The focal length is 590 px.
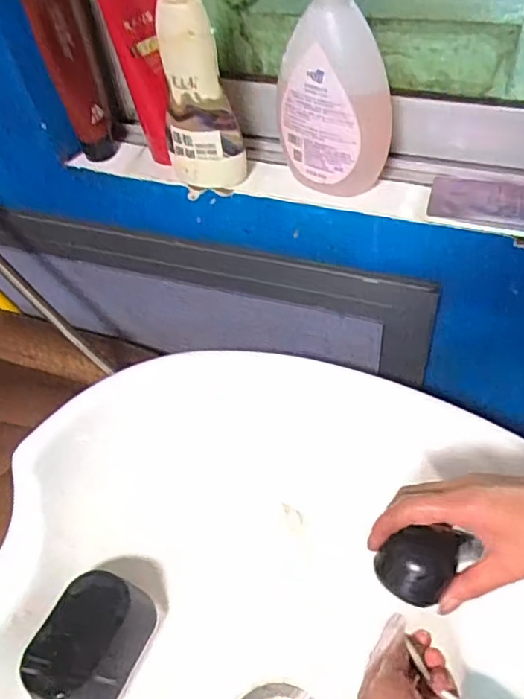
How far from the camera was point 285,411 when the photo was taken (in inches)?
24.64

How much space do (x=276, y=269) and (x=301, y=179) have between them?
0.09 metres

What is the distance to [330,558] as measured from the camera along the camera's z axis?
62.8 centimetres

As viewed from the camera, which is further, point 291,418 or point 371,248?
point 291,418

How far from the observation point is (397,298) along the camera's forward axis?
57.5 centimetres

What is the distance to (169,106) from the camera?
0.55 meters

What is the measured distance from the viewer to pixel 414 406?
572mm

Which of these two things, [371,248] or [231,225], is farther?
[231,225]

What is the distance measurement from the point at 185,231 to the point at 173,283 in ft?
0.20

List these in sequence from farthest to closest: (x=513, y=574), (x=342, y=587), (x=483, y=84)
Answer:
(x=342, y=587) > (x=483, y=84) > (x=513, y=574)

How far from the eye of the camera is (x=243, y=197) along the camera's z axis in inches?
22.82

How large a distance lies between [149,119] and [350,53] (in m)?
0.22

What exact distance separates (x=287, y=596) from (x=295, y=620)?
0.03 metres

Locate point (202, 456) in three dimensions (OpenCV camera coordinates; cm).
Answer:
(-6.6, 11.8, 64.2)

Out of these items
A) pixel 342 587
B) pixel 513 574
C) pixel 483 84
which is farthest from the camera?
pixel 342 587

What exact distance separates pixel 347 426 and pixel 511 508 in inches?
10.80

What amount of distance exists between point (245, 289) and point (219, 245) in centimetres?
5.5

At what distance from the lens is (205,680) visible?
592 millimetres

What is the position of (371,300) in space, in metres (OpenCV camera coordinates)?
(0.109, -0.048, 0.585)

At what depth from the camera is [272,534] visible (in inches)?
25.52

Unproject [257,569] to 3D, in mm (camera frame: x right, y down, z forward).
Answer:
(-4, 245, 642)

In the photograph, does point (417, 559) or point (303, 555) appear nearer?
point (417, 559)

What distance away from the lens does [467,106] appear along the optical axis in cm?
52.9
